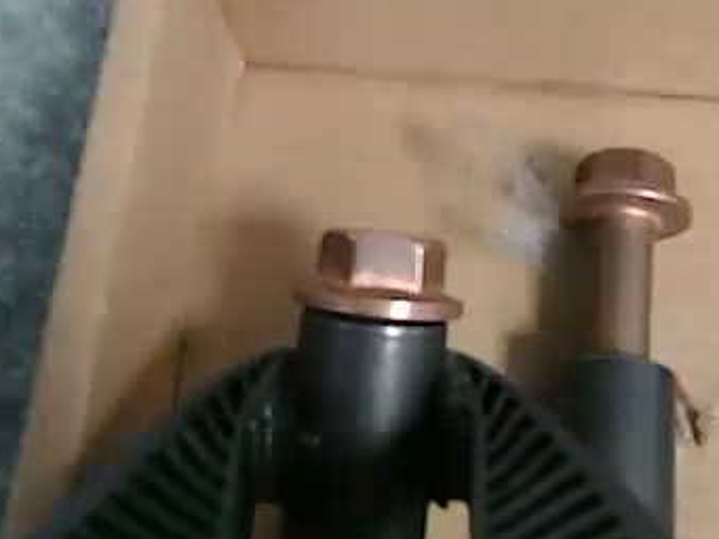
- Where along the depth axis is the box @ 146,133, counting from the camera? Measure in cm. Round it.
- 12 cm
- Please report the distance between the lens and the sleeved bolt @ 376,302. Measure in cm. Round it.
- 11 cm
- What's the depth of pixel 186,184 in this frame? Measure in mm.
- 146 mm
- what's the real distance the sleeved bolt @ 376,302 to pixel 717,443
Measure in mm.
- 69 mm
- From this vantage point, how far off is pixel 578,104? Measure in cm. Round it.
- 17 cm
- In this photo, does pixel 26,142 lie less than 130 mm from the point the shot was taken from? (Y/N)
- N
